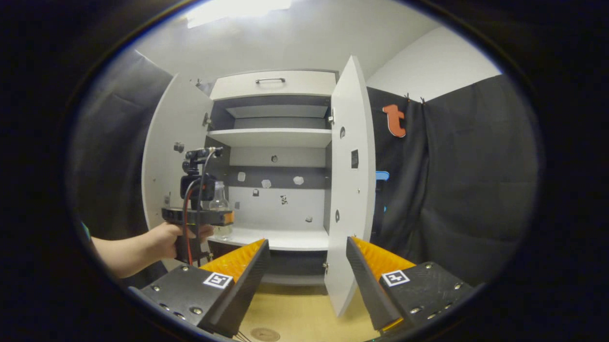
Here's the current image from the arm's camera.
Question: Answer this for the image: the spot at pixel [190, 141] closer to the camera than the spot at pixel [268, 142]?
Answer: yes

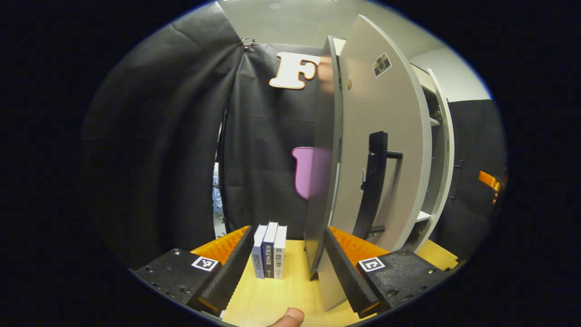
Question: Answer this for the image: the spot at pixel [327, 93] closer to the camera than the spot at pixel [348, 116]?
Answer: no

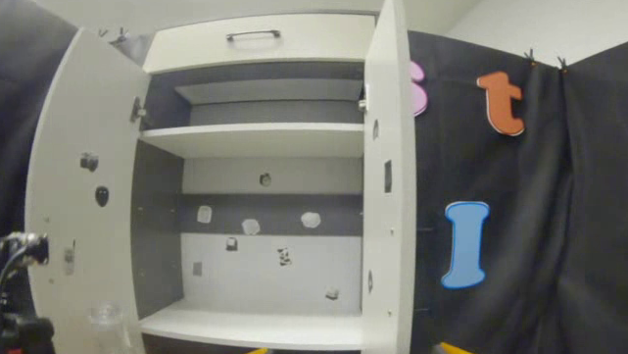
Question: Answer this for the image: the spot at pixel [376, 111] closer to the camera than the spot at pixel [447, 239]?
Answer: yes

